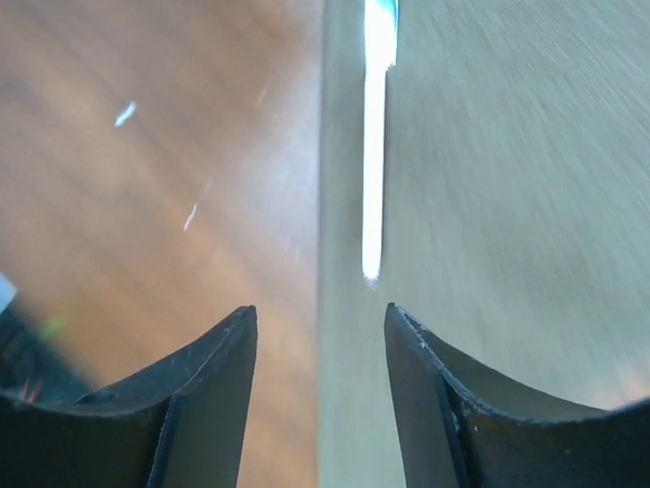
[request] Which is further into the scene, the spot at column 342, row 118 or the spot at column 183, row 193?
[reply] the spot at column 183, row 193
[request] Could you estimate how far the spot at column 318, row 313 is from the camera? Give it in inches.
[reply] 12.3 inches
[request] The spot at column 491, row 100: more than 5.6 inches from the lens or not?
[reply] yes
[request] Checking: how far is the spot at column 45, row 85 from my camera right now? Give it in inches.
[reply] 13.2 inches
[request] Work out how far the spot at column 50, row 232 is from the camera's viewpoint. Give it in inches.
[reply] 14.4 inches
